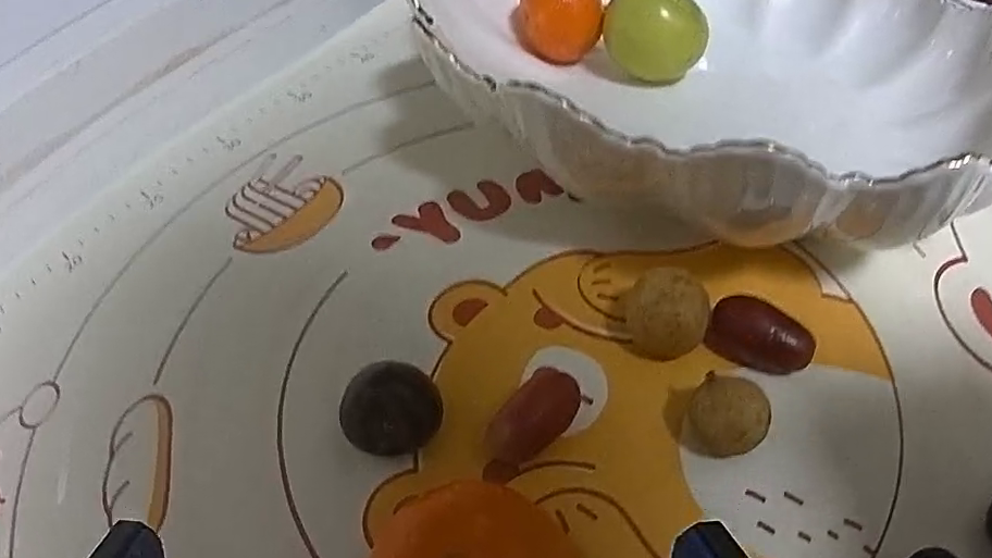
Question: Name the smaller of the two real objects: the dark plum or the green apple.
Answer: dark plum

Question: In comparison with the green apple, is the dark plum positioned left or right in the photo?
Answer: left

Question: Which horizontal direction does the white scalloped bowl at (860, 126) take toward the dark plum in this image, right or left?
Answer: left

